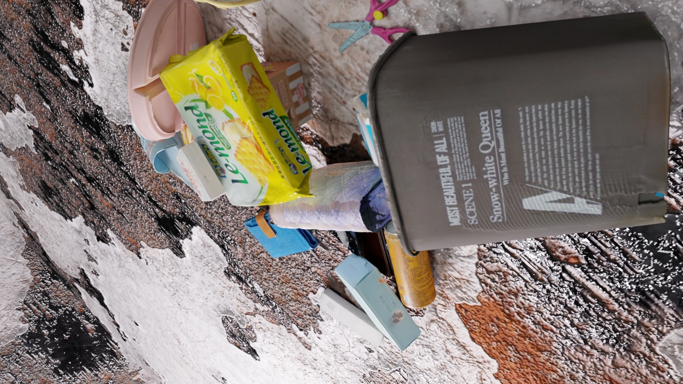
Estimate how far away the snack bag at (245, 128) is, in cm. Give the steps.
Opposite edges: (200, 47), (281, 202)
Physical size across the view ~ 23.9 cm
Size in pixels = sqrt((281 - 200)**2 + (202 - 47)**2) = 175 px
Focal length ~ 490 px
Depth = focal length * physical size / size in pixels = 490 * 23.9 / 175 = 66.9 cm
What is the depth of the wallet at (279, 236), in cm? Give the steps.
Opposite edges: (246, 219), (312, 249)
Physical size across the view ~ 13.8 cm
Size in pixels = sqrt((312 - 246)**2 + (249 - 219)**2) = 72 px
Depth = focal length * physical size / size in pixels = 490 * 13.8 / 72 = 93.9 cm
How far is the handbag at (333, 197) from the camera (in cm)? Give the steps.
Opposite edges: (269, 207), (386, 196)
Physical size across the view ~ 17.2 cm
Size in pixels = sqrt((386 - 269)**2 + (207 - 196)**2) = 118 px
Depth = focal length * physical size / size in pixels = 490 * 17.2 / 118 = 71.4 cm
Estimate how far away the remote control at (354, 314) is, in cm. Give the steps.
Opposite edges: (320, 295), (382, 338)
Physical size across the view ~ 15.0 cm
Size in pixels = sqrt((382 - 320)**2 + (338 - 295)**2) = 75 px
Depth = focal length * physical size / size in pixels = 490 * 15.0 / 75 = 98.0 cm
